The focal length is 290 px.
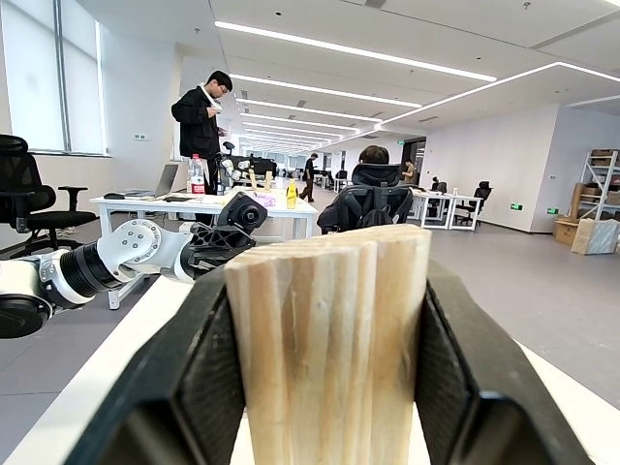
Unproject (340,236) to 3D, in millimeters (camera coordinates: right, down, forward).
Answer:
(5, -2, 70)

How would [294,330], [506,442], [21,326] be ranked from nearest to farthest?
[506,442]
[294,330]
[21,326]

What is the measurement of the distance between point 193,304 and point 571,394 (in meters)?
0.572

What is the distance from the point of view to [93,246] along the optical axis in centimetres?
34.5

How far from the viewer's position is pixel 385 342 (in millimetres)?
70

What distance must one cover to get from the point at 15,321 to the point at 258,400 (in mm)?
373

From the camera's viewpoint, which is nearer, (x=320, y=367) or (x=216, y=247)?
(x=320, y=367)

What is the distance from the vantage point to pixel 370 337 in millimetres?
70

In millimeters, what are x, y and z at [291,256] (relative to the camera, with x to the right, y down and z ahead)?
(-6, 2, 62)

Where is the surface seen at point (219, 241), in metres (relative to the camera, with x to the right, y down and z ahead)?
(-0.107, -0.005, 0.308)

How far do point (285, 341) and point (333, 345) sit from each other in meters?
0.011

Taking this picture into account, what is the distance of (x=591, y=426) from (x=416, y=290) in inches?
19.50

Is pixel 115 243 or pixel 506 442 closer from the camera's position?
pixel 506 442

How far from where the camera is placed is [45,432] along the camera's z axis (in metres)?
0.302

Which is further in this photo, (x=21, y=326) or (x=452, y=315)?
(x=21, y=326)

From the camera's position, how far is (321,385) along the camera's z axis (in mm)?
72

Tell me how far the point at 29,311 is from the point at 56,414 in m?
0.123

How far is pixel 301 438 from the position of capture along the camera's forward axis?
0.242ft

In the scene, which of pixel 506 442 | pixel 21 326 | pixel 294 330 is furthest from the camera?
pixel 21 326

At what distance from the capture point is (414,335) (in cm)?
7.0

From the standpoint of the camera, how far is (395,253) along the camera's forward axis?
65 millimetres

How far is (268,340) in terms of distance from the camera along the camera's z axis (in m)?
0.069

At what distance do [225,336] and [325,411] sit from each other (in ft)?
0.102
